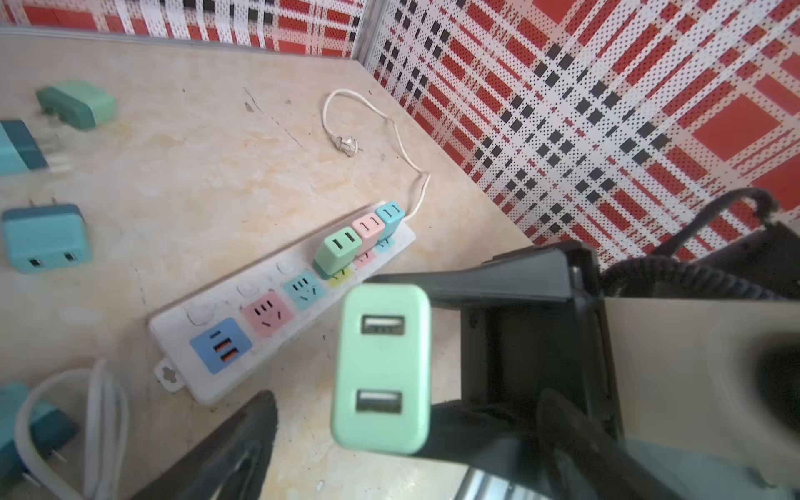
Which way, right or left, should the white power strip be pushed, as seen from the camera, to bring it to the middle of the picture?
Right
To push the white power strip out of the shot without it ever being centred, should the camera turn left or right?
Right
